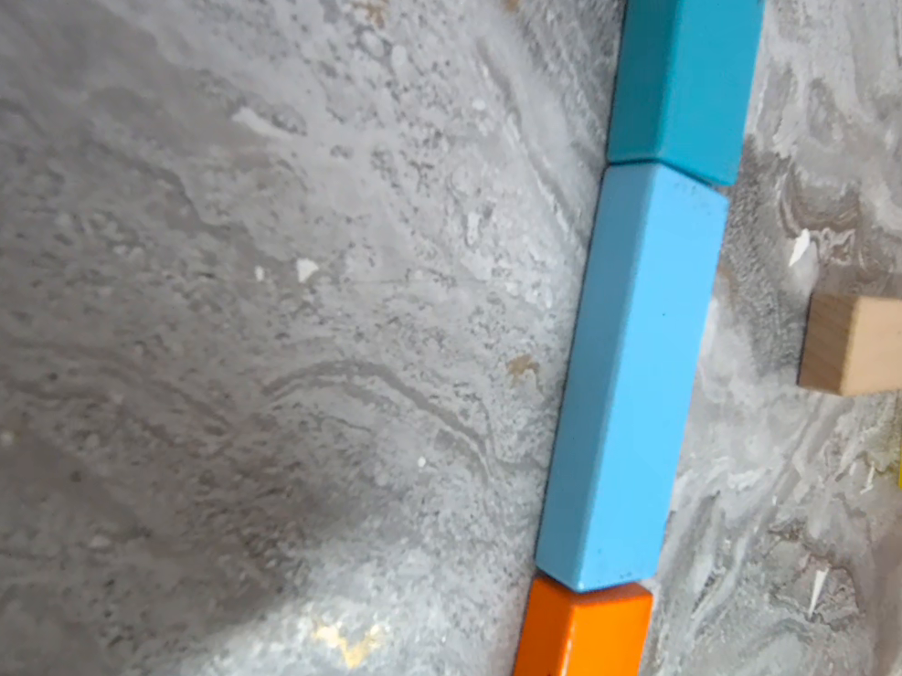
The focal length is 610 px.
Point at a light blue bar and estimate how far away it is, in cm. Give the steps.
Pixel: (661, 215)
Endpoints: (590, 589), (670, 168)
Span in pixels = sqrt((670 - 590)^2 + (589 - 168)^2) = 429 px
Real span ≈ 8.8 cm
Distance = focal length * real span / span in pixels = 610 * 8.8 / 429 = 12.5 cm
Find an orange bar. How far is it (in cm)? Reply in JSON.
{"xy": [581, 645], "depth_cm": 13.9}
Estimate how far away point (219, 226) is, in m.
0.093
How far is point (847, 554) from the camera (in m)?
0.256
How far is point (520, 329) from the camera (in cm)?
13.1
